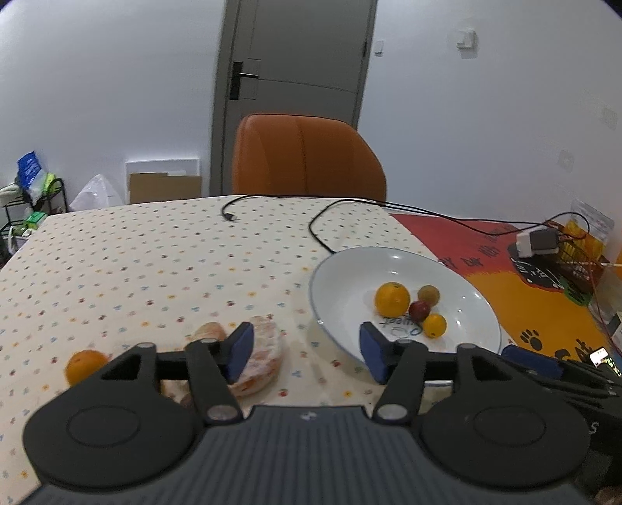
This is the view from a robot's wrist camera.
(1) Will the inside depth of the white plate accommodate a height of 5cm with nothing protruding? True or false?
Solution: False.
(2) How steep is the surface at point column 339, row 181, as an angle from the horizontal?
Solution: 69 deg.
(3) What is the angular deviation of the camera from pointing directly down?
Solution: 60 deg.
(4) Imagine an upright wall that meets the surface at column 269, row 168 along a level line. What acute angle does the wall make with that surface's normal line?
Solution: 67 deg.
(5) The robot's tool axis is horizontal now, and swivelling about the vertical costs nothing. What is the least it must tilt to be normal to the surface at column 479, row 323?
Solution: 44 deg.
